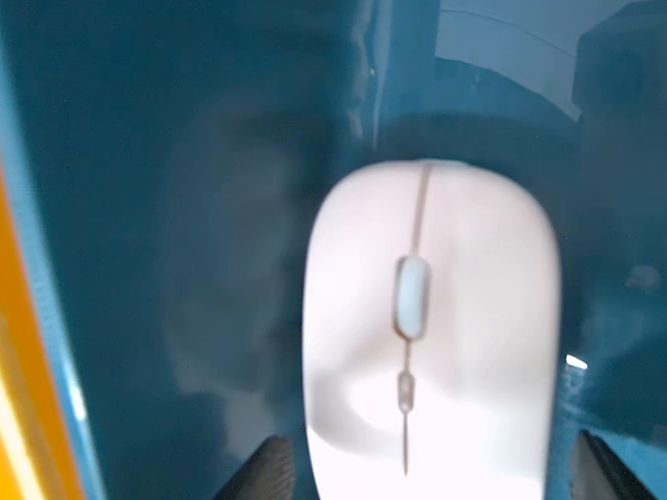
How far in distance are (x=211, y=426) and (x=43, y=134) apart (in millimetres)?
57

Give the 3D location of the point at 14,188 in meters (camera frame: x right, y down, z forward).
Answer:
(-0.039, -0.008, 0.065)

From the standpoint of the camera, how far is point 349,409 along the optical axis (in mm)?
104

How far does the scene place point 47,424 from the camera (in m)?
0.10

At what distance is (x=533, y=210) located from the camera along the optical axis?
0.08m

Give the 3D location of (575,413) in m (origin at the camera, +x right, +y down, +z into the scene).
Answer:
(0.060, 0.038, 0.098)

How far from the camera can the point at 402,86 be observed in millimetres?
96

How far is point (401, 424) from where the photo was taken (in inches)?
3.83

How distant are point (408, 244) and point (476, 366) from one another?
0.090 feet

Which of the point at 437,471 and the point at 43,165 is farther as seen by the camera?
the point at 437,471

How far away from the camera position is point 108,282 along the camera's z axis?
73 millimetres

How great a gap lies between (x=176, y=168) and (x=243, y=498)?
5.5 cm

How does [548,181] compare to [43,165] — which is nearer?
[43,165]

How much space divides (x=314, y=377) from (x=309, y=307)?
0.053 ft

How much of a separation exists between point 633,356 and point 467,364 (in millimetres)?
39

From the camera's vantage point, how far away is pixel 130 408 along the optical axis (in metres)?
0.08

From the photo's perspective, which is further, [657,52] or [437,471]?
[437,471]

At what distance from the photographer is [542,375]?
0.08 metres

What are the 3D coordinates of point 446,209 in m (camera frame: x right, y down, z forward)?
(0.023, -0.007, 0.083)

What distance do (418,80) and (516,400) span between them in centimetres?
6.7

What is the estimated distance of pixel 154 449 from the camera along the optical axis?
87 mm
